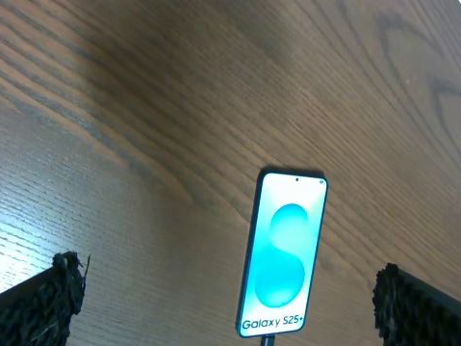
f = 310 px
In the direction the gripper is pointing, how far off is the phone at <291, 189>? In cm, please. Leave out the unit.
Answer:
18.2
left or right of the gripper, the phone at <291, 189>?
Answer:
right
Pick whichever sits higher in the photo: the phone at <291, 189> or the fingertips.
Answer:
the phone at <291, 189>
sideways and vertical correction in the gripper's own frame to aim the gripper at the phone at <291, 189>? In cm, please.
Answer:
right 5.8 / down 6.8
